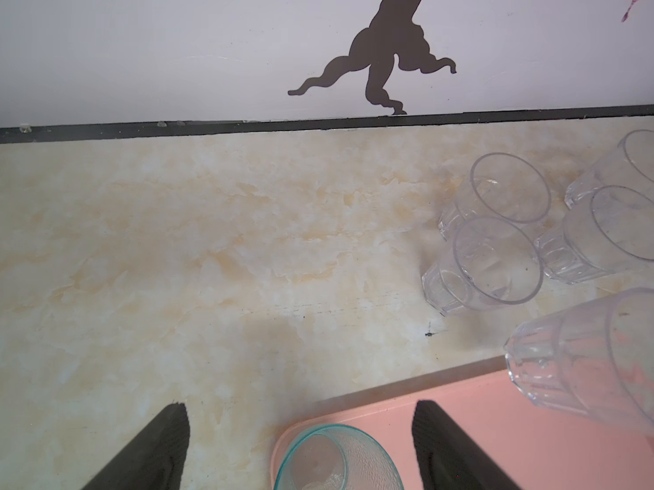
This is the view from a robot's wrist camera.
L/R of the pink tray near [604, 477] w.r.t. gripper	right
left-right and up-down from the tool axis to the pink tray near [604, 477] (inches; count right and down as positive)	(12, 9)
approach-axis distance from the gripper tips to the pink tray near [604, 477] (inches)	4
